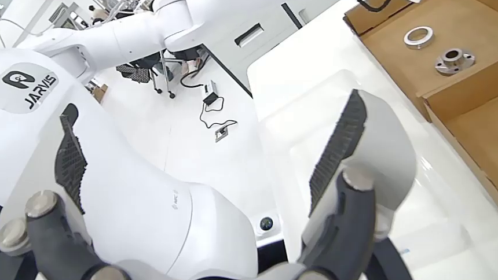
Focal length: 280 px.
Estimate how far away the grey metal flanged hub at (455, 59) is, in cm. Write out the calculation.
Actual size ≈ 5.8 cm
Edge pixels: (436, 69), (470, 52)
Size in pixels = √((470 - 436)² + (69 - 52)²) = 38 px
Depth = focal length · actual size / size in pixels = 280 · 5.8 / 38 = 42.7 cm
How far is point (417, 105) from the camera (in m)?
0.420
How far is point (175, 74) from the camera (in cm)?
331.4
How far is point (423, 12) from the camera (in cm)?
56.2
